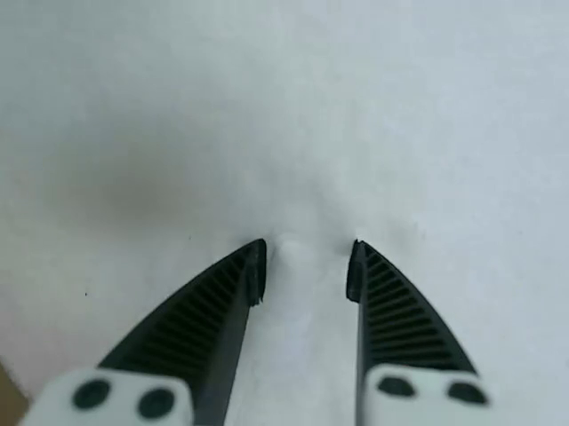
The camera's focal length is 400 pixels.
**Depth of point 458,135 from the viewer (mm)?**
It's 122 mm away.

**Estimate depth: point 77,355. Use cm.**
About 16.4 cm from the camera.

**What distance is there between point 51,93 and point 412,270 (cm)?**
They're about 12.9 cm apart.

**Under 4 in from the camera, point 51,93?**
No

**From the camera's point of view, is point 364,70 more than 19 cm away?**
No

